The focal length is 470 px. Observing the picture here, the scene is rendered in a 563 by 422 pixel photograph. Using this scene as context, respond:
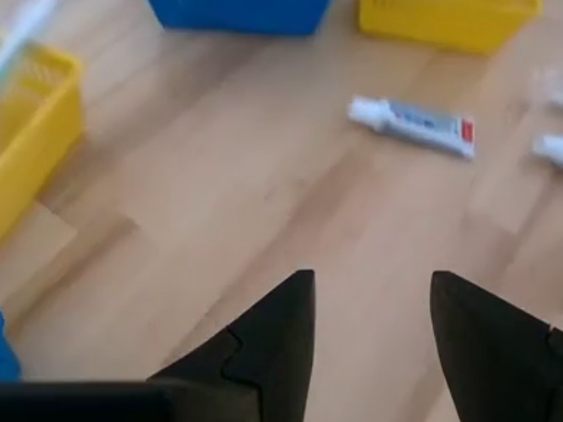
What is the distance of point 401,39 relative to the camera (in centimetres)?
40.1

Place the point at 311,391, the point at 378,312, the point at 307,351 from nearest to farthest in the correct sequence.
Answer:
the point at 307,351, the point at 311,391, the point at 378,312

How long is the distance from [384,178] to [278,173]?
7.6 centimetres

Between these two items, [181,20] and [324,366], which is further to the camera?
[181,20]

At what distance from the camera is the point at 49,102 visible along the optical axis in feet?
0.898

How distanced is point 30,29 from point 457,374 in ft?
0.986

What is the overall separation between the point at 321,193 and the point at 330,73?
0.114 meters

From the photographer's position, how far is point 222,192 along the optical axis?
0.318 m

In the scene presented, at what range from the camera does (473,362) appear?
3.05 inches

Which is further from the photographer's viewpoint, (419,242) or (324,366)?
(419,242)

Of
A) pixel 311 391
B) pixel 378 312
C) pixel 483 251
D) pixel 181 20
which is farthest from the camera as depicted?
pixel 181 20

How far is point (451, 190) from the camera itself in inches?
12.99

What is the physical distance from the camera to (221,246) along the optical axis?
29.9cm

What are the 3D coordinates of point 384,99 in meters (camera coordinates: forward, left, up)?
(0.366, -0.083, 0.090)

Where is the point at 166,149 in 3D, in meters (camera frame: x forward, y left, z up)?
(0.331, 0.078, 0.042)

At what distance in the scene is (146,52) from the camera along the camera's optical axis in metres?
0.372

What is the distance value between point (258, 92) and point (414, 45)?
5.92 inches

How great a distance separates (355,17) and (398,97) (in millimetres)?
95

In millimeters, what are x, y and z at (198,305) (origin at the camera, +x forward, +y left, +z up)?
(281, 48, -56)

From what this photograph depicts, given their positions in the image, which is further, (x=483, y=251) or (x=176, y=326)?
(x=483, y=251)

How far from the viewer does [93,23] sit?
381 millimetres

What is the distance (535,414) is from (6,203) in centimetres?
28.9

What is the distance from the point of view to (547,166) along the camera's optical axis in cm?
34.6
